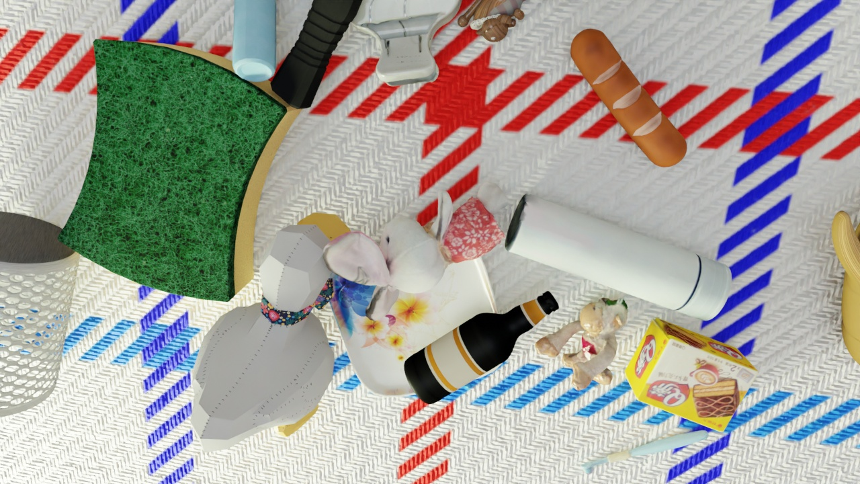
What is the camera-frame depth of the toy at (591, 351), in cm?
67.9
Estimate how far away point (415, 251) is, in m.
0.591
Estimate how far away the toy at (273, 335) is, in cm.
64.8
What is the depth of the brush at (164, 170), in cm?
66.3
